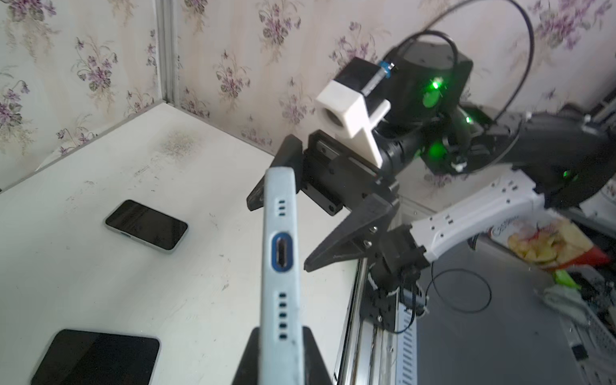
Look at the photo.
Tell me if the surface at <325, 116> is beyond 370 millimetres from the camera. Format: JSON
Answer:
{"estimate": false}
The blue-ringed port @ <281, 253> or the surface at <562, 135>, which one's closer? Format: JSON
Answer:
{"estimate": "blue-ringed port @ <281, 253>"}
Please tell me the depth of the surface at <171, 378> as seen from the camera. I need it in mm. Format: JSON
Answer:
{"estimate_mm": 386}
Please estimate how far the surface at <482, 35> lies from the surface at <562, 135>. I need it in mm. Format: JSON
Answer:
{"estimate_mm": 350}
